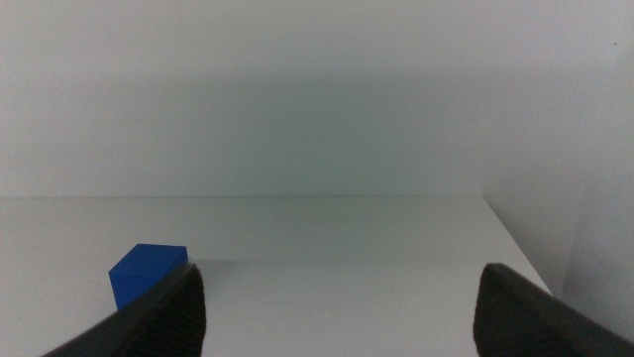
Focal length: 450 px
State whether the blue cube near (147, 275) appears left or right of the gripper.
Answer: Left, that's it.
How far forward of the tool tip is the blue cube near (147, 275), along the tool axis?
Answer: It's 0.233 m.
